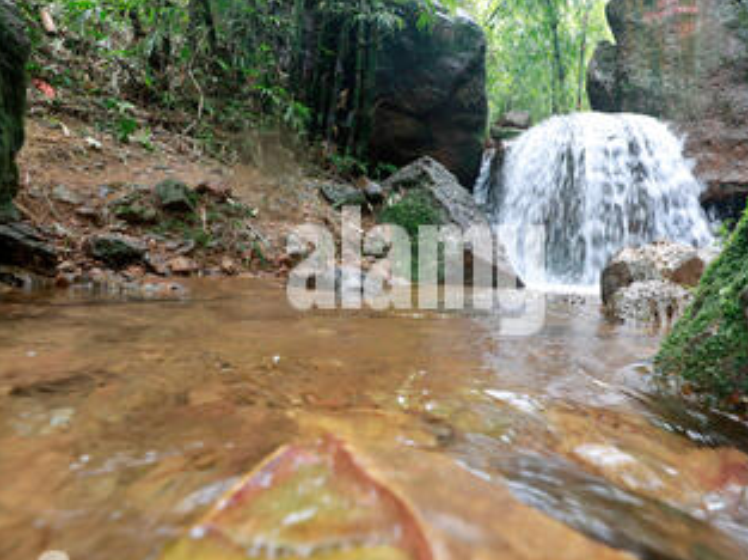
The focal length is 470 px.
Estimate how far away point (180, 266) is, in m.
3.785
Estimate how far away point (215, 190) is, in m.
4.568
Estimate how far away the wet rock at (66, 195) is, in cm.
376.2
